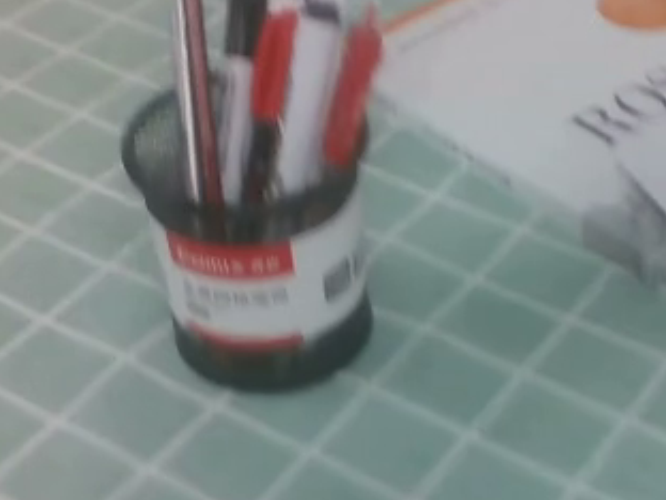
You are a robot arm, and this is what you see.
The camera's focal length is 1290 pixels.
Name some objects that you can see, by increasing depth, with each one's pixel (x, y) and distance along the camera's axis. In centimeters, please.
red marker: [363, 43]; 46.1 cm
red marker: [274, 48]; 46.3 cm
black mesh pen holder: [272, 295]; 49.0 cm

